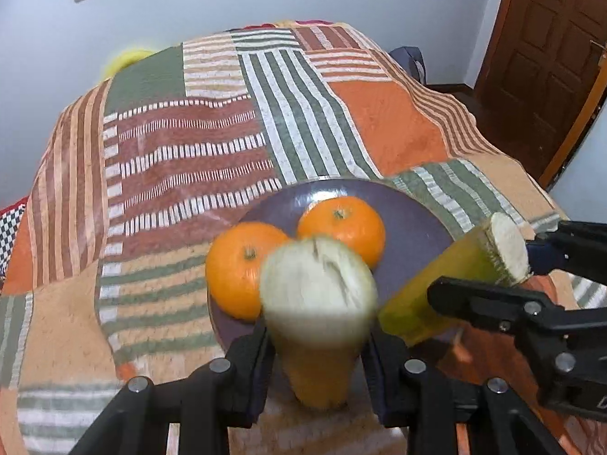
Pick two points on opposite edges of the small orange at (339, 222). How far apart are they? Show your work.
Actual span ≈ 5.8 cm
Edge pixels: (308, 209), (384, 242)
Apparent span = √((384 − 308)² + (242 − 209)²) = 83 px
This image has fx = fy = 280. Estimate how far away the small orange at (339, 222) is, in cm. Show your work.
Distance = focal length × actual span / apparent span = 280 × 5.8 / 83 = 19.6 cm
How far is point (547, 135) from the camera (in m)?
1.260
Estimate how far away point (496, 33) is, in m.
1.201
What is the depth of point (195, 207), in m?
0.244
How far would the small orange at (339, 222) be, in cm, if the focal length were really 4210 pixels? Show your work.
Distance = focal length × actual span / apparent span = 4210 × 5.8 / 83 = 294.2 cm
